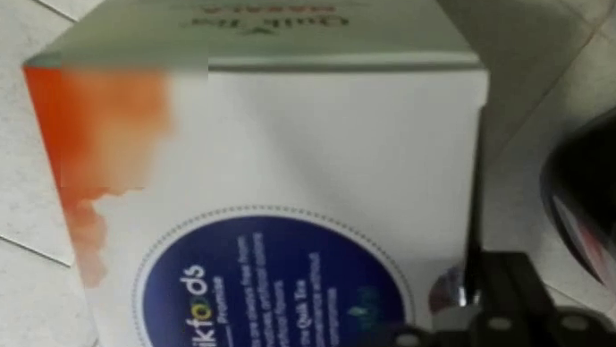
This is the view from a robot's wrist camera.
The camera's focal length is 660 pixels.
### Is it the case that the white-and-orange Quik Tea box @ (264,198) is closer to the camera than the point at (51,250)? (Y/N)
Y

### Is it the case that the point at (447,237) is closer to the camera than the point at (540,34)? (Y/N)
Y

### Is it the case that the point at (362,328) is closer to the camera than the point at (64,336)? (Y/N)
Y

